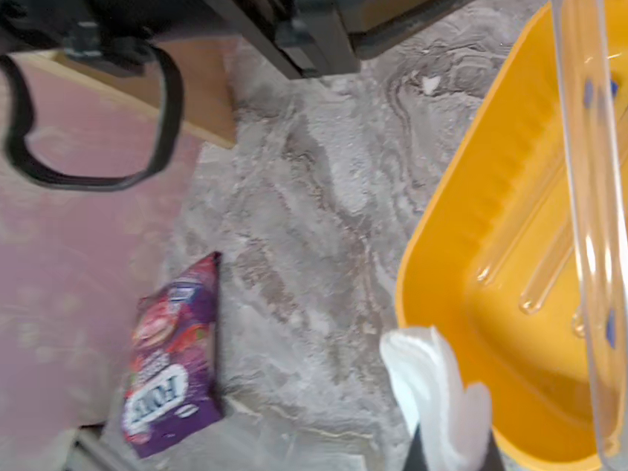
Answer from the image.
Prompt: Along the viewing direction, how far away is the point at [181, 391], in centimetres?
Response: About 54.8 centimetres.

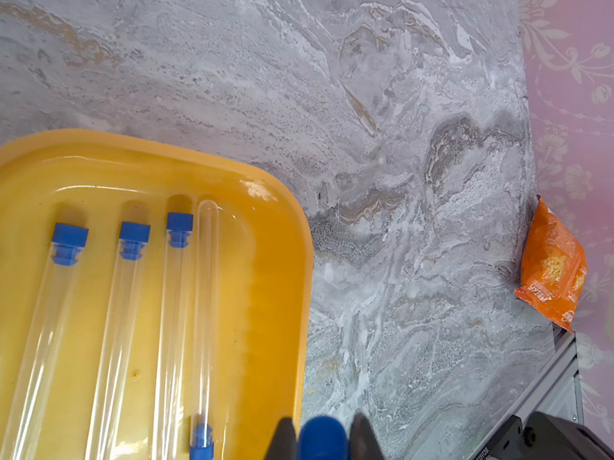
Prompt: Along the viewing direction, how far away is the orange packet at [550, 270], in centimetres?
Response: About 45.3 centimetres.

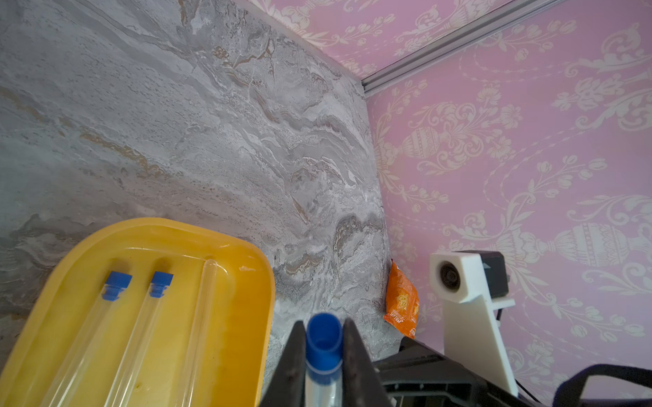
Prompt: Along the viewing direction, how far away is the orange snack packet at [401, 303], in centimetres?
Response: About 54.4 centimetres.

